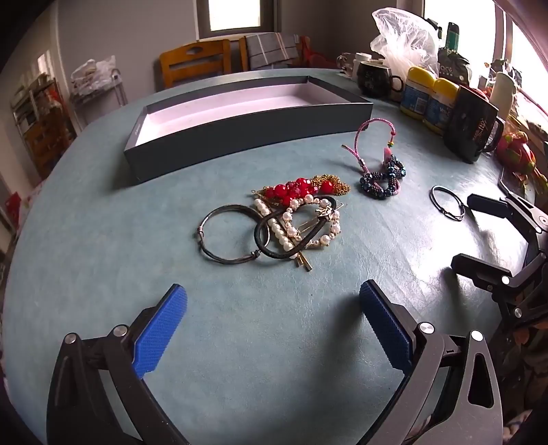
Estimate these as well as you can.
Work out how far the point at <438, 225> is from the camera's viewpoint. I need it in m. Round it.
Answer:
About 0.15 metres
What's the range from the camera to the point at <411, 281> (m)? Round it.
Answer:
About 0.12 metres
depth check: the point at <355, 265> vs the point at <267, 169>, which is farther
Answer:
The point at <267, 169>
